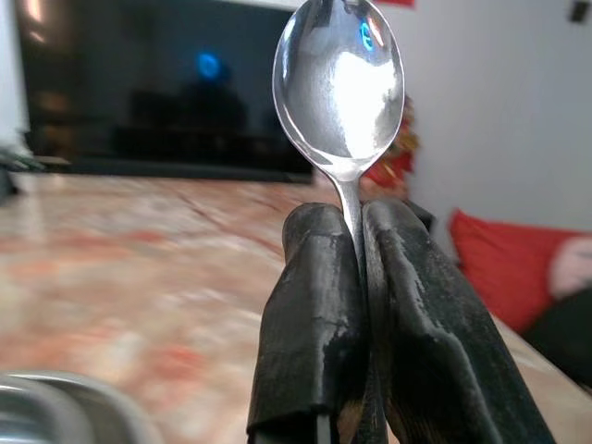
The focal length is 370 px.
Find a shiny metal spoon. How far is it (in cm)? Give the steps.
Pixel: (338, 68)
Endpoints: (289, 139), (393, 139)
Size in the image = 393 - 289 = 104 px
Physical size: about 3.2 cm
Distance = focal length * physical size / size in the image = 370 * 3.2 / 104 = 11.4 cm
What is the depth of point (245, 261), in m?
0.55
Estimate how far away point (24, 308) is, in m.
0.38
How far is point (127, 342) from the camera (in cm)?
35.3
